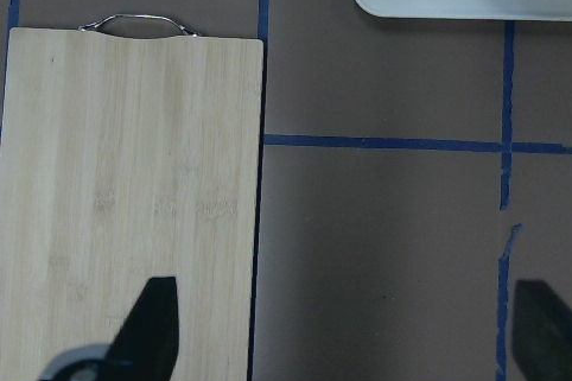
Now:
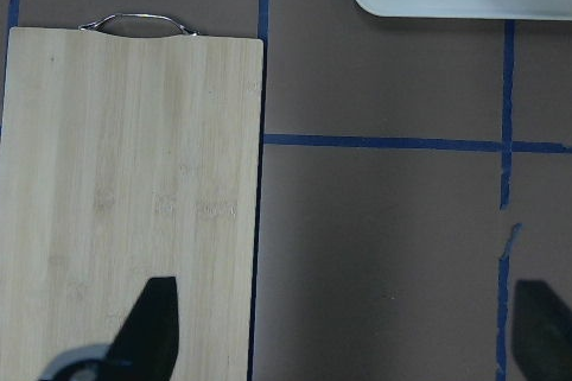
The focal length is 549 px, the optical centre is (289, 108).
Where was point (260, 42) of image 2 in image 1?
[260, 42]
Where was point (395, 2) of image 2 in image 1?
[395, 3]
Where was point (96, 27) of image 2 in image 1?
[96, 28]
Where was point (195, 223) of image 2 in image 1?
[195, 224]
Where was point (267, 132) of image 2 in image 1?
[267, 132]
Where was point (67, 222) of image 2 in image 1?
[67, 223]
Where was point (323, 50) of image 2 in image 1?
[323, 51]
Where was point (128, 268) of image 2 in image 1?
[128, 269]
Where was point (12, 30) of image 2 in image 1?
[12, 30]
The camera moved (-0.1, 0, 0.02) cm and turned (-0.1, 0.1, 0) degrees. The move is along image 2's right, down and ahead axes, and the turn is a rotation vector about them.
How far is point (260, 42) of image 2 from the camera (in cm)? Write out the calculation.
In image 1: (260, 42)
Lens distortion: small
Without the rotation = (260, 42) rotated by (0.1, -0.1, 0) degrees = (259, 41)
Parallax in x = 259 - 260 = -1 px, too small to triangulate
Depth: about 53.1 cm
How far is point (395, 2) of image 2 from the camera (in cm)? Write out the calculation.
In image 1: (395, 3)
Lens distortion: small
Without the rotation = (395, 3) rotated by (0.1, -0.1, 0) degrees = (394, 2)
Parallax in x = 394 - 395 = -1 px, too small to triangulate
Depth: about 53.4 cm
